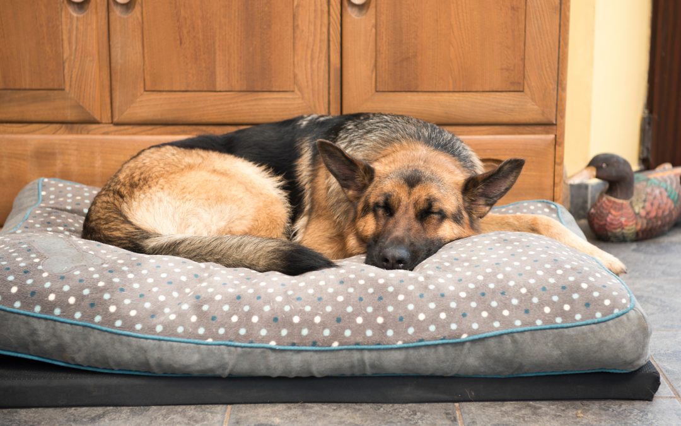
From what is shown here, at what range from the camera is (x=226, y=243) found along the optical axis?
6.68 ft

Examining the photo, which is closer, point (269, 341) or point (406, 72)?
point (269, 341)

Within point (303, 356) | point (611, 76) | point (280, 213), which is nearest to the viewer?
point (303, 356)

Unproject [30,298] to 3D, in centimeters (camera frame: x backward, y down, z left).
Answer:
(-173, 25, 89)

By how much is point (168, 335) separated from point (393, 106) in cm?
194

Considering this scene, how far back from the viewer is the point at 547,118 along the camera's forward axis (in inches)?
126

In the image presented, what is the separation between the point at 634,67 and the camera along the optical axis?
4.80 metres

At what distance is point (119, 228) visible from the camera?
2178 mm

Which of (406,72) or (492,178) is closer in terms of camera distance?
(492,178)

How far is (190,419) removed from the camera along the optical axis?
1.61m

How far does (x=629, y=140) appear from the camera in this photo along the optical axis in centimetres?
490

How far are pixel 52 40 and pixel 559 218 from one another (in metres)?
2.69

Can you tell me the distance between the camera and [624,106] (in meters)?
4.77

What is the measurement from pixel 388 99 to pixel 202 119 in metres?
1.00

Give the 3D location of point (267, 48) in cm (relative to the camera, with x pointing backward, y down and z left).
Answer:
(-315, -85, 38)

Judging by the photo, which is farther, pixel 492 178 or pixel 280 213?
pixel 280 213

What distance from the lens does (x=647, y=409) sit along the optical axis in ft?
5.34

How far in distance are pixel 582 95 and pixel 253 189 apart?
9.33 ft

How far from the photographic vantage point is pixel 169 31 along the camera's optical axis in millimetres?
3133

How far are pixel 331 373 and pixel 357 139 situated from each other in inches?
51.9

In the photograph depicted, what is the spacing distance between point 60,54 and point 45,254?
167 cm

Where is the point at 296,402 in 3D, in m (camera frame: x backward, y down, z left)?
(-1.69, 0.53, 0.12)

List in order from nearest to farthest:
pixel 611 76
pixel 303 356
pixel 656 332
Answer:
1. pixel 303 356
2. pixel 656 332
3. pixel 611 76
